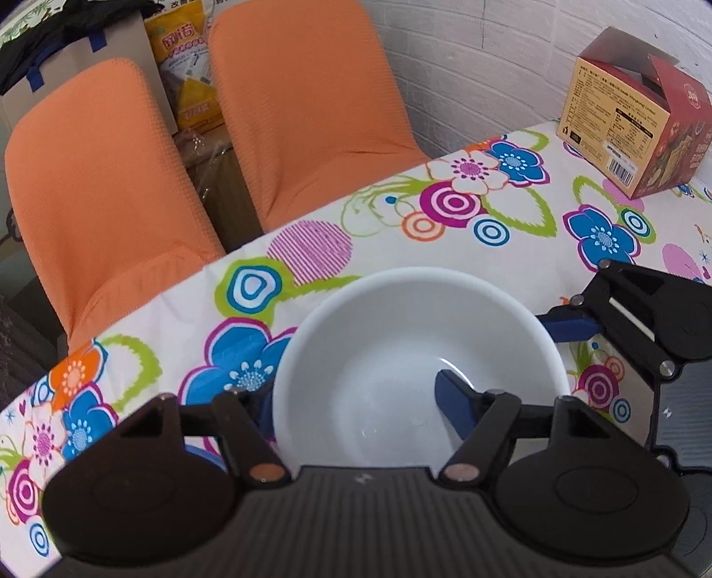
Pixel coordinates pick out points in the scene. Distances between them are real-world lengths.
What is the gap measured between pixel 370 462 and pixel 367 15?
768mm

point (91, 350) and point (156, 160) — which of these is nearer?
point (91, 350)

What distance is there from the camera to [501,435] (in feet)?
0.239

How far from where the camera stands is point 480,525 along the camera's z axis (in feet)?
0.147

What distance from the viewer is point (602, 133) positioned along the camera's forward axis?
0.823 feet

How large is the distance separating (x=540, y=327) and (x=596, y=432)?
0.063 meters

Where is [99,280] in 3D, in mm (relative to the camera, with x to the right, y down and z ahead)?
(-519, -29, 486)

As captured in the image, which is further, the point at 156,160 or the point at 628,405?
the point at 156,160

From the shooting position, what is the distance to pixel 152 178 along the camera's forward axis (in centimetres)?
43.6

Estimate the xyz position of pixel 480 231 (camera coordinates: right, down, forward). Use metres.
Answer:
(0.081, -0.046, 0.226)

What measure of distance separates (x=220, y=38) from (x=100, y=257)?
450mm

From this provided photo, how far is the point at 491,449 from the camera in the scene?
67 mm

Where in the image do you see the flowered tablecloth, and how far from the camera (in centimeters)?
[534,231], 22.6 centimeters

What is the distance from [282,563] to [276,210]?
0.617 meters

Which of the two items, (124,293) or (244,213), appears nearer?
(124,293)

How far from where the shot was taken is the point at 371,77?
58.9 cm

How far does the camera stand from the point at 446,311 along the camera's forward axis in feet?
0.468

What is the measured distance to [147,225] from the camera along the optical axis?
1.565 ft
